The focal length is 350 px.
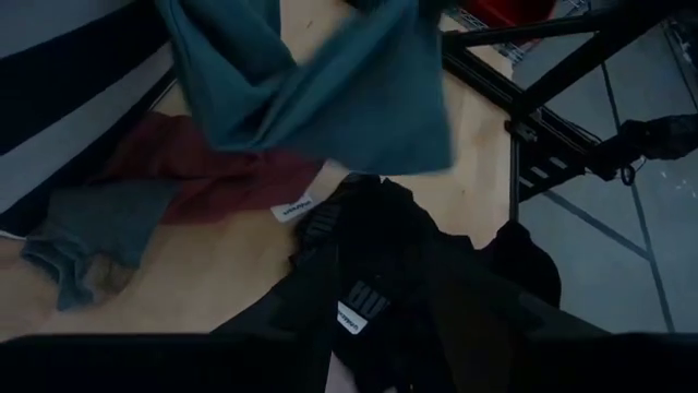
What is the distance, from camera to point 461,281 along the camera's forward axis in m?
0.079

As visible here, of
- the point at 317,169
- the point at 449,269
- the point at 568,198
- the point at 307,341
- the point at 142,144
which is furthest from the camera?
the point at 568,198

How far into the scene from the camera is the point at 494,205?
1.862 ft

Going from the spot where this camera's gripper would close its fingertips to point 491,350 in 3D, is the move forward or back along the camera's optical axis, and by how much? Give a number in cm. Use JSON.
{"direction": "back", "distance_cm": 4.2}

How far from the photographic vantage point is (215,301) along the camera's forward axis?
32.2 cm

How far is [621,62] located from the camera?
3.537 metres

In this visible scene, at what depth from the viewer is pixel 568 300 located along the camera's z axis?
1743mm

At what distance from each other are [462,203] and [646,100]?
4023 mm

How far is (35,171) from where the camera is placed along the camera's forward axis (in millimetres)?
209

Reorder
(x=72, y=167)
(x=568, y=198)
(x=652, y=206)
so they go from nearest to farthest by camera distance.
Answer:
1. (x=72, y=167)
2. (x=568, y=198)
3. (x=652, y=206)

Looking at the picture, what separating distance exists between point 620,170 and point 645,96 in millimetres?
3638

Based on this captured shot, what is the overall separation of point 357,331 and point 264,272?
0.354 ft

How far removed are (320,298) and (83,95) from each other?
0.657ft

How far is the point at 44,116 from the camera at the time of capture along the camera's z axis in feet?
0.575

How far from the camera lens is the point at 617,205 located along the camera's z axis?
238.0 cm

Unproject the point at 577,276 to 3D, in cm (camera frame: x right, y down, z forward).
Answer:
(119.6, 40.6, 185.3)

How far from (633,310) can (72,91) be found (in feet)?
8.375

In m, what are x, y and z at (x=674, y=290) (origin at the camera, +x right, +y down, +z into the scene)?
(2.066, 0.581, 2.236)

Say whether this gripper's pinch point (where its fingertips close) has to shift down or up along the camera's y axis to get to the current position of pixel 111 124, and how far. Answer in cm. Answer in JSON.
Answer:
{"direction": "up", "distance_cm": 7.5}

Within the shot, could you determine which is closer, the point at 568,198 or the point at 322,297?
the point at 322,297

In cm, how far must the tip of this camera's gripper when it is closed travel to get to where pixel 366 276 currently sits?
23.5

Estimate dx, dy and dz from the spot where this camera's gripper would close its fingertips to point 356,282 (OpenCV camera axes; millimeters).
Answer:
(-6, 59, 226)

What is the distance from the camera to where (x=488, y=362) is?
2.71 inches

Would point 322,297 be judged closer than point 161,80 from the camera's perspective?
Yes

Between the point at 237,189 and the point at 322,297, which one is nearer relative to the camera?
the point at 322,297

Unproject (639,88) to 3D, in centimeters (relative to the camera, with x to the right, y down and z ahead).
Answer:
(283.3, -109.1, 343.4)

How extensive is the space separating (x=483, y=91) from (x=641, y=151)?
34.2 cm
